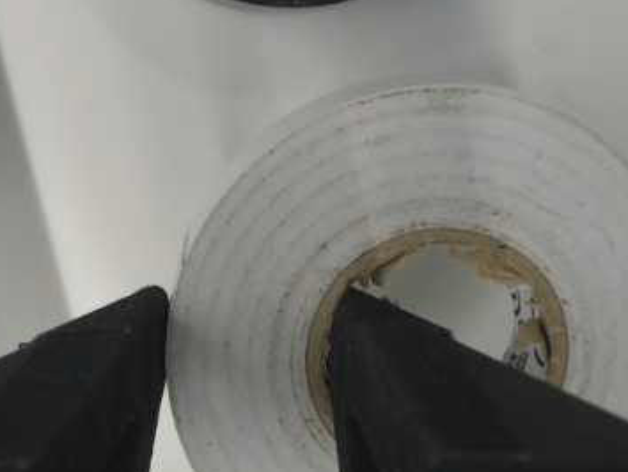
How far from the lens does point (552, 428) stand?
0.099 m

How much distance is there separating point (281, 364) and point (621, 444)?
0.063m

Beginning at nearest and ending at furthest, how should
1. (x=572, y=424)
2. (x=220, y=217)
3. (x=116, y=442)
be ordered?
1. (x=572, y=424)
2. (x=116, y=442)
3. (x=220, y=217)

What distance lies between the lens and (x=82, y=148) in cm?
18.6

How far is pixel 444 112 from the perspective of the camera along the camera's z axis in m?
0.149

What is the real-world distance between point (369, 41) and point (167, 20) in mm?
33

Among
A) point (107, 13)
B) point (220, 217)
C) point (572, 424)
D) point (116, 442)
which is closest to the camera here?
point (572, 424)

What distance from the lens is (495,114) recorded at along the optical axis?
15.1 centimetres

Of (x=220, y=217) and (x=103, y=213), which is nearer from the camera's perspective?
(x=220, y=217)

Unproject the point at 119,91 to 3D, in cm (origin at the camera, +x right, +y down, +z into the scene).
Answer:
(-3.1, -2.3, 18.6)

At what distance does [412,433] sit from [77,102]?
10.3cm

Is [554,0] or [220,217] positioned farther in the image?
[554,0]

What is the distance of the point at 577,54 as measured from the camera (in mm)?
198

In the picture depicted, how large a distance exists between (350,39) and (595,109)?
44 mm

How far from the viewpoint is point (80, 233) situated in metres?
0.188

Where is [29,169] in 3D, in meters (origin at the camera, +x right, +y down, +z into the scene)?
(-0.046, -0.011, 0.185)

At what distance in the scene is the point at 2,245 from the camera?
0.611ft

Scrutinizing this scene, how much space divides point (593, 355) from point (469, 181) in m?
0.030

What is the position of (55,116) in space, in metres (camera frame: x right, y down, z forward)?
(-0.042, -0.019, 0.185)

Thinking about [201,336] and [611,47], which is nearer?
[201,336]

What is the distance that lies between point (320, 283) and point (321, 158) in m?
0.016

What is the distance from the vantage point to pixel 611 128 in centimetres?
20.2

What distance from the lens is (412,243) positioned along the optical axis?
5.95 inches
